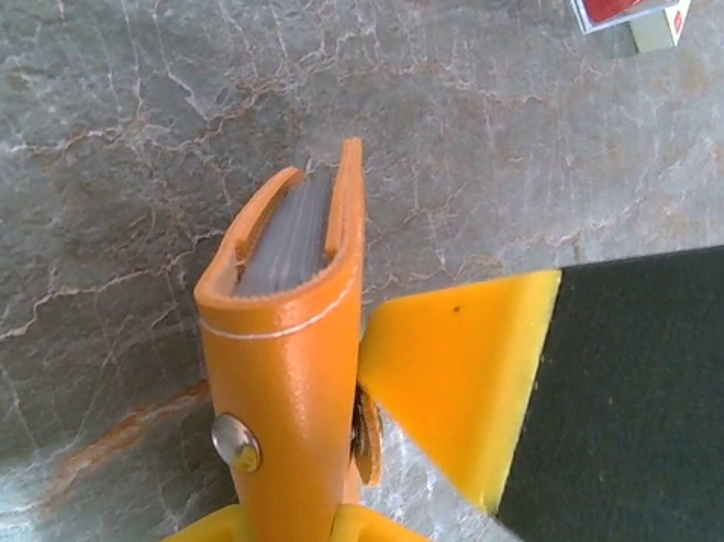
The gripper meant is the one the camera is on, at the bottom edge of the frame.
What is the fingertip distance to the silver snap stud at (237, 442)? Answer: about 3.9 centimeters
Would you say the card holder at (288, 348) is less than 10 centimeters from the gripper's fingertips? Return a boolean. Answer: true
